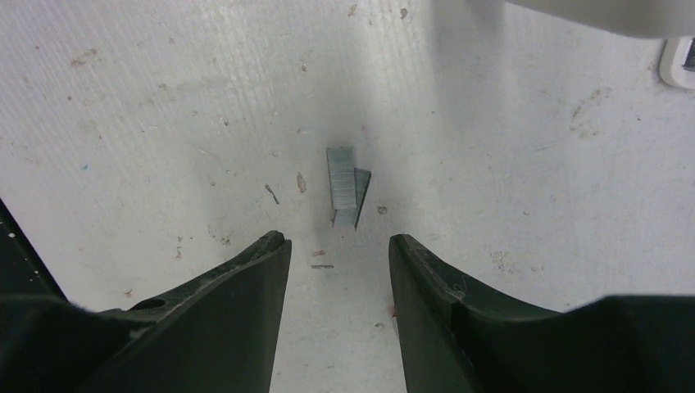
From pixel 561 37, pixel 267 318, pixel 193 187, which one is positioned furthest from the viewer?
pixel 193 187

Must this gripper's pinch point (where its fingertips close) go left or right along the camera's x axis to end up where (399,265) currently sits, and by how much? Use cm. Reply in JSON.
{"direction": "right", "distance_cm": 2.2}

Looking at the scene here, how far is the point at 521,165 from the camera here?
0.596 ft

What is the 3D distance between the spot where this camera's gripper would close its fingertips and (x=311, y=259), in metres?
0.057

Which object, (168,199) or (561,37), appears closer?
(561,37)

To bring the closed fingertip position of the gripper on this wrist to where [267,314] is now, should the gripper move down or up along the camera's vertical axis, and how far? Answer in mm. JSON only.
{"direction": "down", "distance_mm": 18}

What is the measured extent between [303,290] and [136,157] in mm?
114

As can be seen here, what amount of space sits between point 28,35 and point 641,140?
29.5 cm

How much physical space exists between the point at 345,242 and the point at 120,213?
0.122m

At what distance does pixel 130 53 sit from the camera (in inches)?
6.33

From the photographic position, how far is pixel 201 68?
16.3 cm

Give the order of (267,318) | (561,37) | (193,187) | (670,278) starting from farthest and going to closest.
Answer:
1. (670,278)
2. (193,187)
3. (561,37)
4. (267,318)

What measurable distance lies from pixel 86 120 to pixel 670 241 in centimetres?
31.7

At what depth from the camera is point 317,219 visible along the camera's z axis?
19.2 centimetres

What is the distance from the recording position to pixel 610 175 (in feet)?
0.602

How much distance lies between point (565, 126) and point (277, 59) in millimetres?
143

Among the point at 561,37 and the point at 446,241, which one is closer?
the point at 561,37

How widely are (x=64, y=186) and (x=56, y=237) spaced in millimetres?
33

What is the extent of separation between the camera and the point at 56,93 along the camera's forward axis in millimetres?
167

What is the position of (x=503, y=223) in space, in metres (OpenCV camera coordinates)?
(0.087, 0.015, 0.193)

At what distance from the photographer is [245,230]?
19.4 centimetres

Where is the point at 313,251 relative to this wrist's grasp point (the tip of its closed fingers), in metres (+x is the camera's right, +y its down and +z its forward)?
(-0.015, 0.013, 0.050)

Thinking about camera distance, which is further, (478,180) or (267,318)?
(478,180)

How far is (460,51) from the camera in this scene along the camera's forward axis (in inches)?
6.35

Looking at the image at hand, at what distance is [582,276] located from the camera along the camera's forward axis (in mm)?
206

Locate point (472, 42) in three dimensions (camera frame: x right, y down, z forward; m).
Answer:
(0.058, -0.069, 0.160)

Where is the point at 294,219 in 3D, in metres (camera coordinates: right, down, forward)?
(-0.027, 0.012, 0.192)
